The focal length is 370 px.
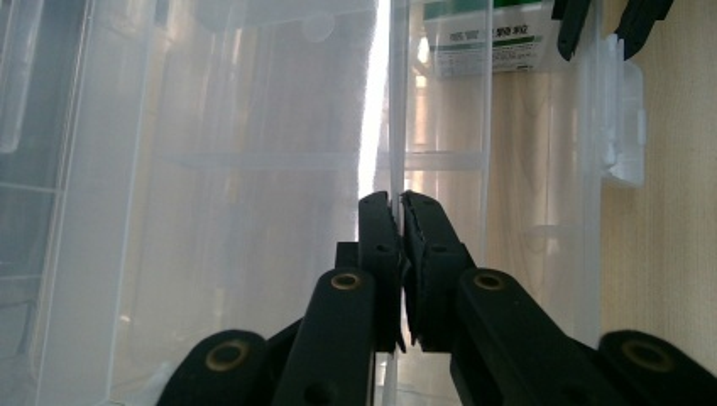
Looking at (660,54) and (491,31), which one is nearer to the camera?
(491,31)

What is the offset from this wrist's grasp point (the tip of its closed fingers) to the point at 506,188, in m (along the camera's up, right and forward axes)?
(0.017, 0.098, 0.154)

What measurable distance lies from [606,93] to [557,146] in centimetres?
9.7

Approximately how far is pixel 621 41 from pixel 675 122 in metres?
0.12

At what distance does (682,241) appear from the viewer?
0.23 meters

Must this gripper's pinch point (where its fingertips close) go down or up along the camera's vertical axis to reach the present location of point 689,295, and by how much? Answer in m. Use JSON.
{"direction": "down", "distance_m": 0.050}

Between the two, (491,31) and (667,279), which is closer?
(491,31)

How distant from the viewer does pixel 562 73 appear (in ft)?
0.86

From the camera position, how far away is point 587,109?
0.569ft

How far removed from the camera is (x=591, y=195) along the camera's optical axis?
0.17 meters

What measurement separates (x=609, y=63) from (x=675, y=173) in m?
0.12

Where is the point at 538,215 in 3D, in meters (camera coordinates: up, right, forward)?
(-0.009, 0.127, 0.259)

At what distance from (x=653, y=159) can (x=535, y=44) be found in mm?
111

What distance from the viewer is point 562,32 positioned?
0.586ft

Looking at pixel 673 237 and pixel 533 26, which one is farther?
pixel 673 237

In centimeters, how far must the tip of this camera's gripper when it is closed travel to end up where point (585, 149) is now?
11.8

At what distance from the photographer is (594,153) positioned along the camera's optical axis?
0.17 meters

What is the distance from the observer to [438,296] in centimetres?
8.1

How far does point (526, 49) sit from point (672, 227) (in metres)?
0.15

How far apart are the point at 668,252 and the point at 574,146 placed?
8.9 centimetres

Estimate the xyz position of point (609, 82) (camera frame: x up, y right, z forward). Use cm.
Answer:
(5.5, 11.5, 16.8)

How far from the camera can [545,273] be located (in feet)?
0.83

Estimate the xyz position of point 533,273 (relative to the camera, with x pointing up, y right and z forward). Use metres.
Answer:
(-0.050, 0.122, 0.256)

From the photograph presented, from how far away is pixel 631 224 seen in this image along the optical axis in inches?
9.48
